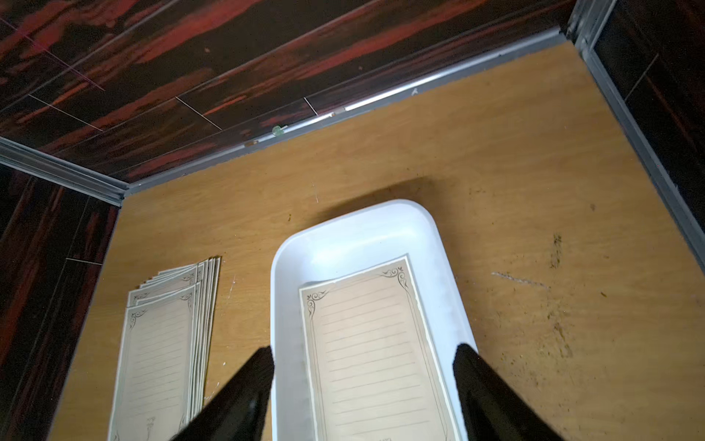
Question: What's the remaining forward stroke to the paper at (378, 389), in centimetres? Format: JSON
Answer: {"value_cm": 13.7}

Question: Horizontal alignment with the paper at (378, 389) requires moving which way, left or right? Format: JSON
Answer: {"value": "right"}

